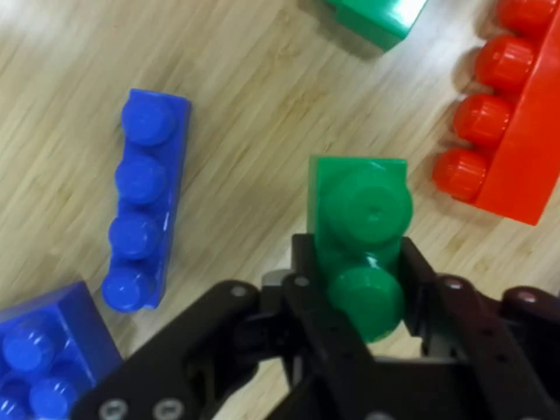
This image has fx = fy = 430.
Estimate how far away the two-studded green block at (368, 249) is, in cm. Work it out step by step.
Real size ≈ 3.0 cm
Endpoints: (314, 245), (399, 252)
Size in pixels = √((399 − 314)² + (252 − 245)²) = 85 px
Depth = focal length × real size ÷ size in pixels = 430 × 3.0 ÷ 85 = 15.2 cm
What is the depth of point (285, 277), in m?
0.129
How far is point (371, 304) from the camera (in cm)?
13.6
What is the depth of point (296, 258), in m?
0.148
